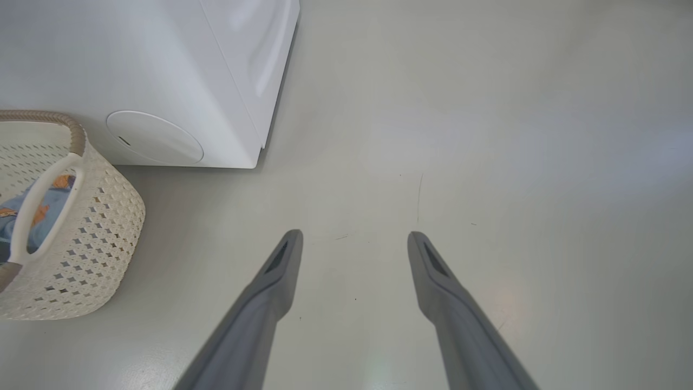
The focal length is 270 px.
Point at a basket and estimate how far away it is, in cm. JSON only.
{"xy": [61, 279], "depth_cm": 24.0}
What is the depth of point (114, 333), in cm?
29.6
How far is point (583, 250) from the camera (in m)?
0.316
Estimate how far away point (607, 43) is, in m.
0.502
